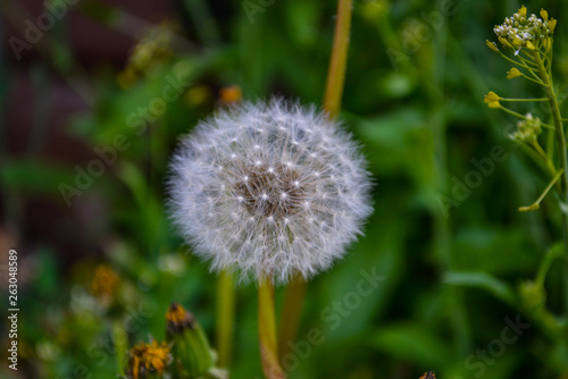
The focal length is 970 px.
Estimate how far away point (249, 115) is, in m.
0.209
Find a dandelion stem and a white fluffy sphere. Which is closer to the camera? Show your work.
Dandelion stem: at (225, 317), depth ≈ 26.5 cm
White fluffy sphere: at (269, 191), depth ≈ 20.2 cm
Depths: 20.2 < 26.5
Closer: white fluffy sphere
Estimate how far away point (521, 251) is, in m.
0.266
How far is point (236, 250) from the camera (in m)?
0.202
